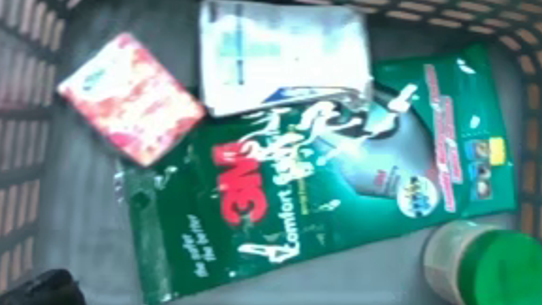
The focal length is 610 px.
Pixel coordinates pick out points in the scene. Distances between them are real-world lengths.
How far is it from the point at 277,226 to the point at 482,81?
201 mm

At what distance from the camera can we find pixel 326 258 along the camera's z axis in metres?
0.471

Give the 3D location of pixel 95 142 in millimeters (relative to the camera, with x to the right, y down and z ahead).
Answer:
(-112, -8, 436)

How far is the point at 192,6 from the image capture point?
445mm

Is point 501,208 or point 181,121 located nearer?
point 181,121

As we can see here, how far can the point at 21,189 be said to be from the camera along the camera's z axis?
0.388 meters

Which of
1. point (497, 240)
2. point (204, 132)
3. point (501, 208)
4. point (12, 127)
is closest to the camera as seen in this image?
point (12, 127)

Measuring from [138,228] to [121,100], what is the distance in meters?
0.086

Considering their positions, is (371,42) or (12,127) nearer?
(12,127)

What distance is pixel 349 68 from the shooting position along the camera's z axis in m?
0.450

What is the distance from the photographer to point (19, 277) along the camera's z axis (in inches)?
15.82

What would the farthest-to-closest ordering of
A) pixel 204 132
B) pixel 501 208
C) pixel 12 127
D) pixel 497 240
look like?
1. pixel 501 208
2. pixel 204 132
3. pixel 497 240
4. pixel 12 127

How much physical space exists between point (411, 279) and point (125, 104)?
0.246 meters

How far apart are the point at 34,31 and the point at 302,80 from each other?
0.562 feet

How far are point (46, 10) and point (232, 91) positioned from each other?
12.4cm

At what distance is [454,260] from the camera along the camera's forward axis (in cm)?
43.1

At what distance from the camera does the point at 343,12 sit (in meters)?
0.444

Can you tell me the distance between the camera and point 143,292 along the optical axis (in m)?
0.438

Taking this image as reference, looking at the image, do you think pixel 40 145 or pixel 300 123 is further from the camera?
pixel 300 123

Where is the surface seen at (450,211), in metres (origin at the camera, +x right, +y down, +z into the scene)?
(0.142, 0.048, 0.475)

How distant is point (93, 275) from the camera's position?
17.23 inches

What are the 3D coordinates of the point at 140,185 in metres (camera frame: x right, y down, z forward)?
(-0.083, 0.021, 0.439)

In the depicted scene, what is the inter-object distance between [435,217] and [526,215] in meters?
0.086
